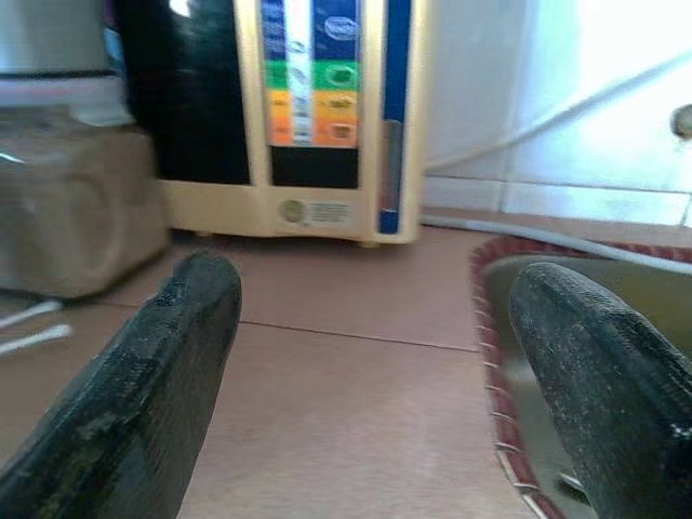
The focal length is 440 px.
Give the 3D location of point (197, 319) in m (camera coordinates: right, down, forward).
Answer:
(-0.025, 0.010, 0.073)

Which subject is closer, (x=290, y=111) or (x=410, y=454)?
(x=410, y=454)

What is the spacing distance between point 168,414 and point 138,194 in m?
0.295

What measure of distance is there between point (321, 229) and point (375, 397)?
16.2cm

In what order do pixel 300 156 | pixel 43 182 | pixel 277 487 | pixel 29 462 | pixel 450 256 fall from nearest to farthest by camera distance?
pixel 29 462
pixel 277 487
pixel 43 182
pixel 300 156
pixel 450 256

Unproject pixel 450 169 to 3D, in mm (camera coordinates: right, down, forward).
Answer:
(115, -102, 486)

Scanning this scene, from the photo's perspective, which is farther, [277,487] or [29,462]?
[277,487]

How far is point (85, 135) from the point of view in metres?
0.272

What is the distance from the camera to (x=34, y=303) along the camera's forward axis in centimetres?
29.5

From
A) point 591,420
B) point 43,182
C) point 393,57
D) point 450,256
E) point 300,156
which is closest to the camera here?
point 591,420

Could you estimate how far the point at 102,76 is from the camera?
300mm

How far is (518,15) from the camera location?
0.421m

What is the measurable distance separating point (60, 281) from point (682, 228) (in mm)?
588

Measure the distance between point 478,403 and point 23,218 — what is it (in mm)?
289

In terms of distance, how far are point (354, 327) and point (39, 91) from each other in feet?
0.794

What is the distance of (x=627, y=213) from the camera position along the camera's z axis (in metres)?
0.477

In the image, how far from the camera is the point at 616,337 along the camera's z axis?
0.068 metres

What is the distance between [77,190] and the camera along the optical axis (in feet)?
0.888

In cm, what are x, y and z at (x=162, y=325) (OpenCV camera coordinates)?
(-3.0, 1.1, 6.9)

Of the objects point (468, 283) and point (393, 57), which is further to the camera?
point (468, 283)

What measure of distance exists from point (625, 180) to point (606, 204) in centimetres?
3.2

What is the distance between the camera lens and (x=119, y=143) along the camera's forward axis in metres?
0.294

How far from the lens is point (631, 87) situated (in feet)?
1.406
